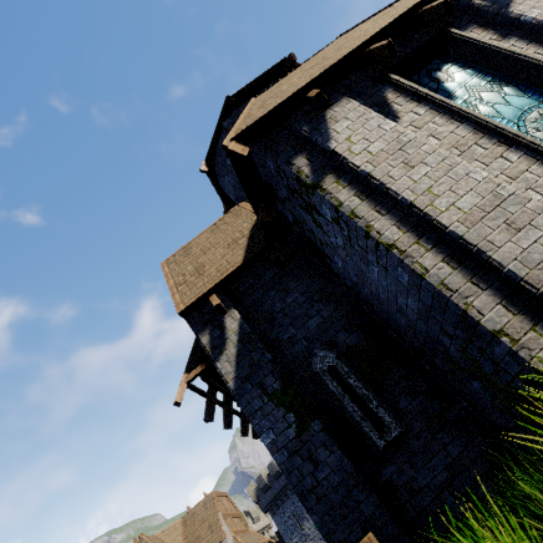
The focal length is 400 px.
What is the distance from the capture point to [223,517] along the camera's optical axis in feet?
98.2

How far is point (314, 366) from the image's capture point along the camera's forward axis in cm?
775

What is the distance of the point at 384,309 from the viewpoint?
23.4ft

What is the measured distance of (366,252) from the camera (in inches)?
232

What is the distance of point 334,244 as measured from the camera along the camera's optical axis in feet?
22.8

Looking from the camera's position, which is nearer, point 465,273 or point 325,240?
point 465,273

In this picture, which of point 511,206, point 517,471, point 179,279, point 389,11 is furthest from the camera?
point 179,279

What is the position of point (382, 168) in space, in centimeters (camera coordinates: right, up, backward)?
(154, 146, -555)

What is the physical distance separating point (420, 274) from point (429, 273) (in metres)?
0.10

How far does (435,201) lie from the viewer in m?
5.12

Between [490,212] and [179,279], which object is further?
[179,279]

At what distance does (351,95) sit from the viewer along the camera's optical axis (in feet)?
21.9

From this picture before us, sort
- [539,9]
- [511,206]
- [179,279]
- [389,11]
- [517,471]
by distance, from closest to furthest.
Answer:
[517,471] < [511,206] < [539,9] < [389,11] < [179,279]

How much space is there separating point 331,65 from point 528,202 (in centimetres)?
363

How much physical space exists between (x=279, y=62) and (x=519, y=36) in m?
8.05

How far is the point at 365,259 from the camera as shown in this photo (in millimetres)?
6159

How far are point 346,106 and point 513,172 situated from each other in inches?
101

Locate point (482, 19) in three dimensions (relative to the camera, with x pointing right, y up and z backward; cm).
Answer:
(365, 441, -676)

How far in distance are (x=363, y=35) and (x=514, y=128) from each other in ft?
11.6

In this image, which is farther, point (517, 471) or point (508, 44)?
point (508, 44)

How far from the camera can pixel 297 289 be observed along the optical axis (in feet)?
28.3

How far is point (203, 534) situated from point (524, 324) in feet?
102

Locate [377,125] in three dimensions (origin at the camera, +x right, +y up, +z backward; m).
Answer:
(1.59, 2.24, -5.94)
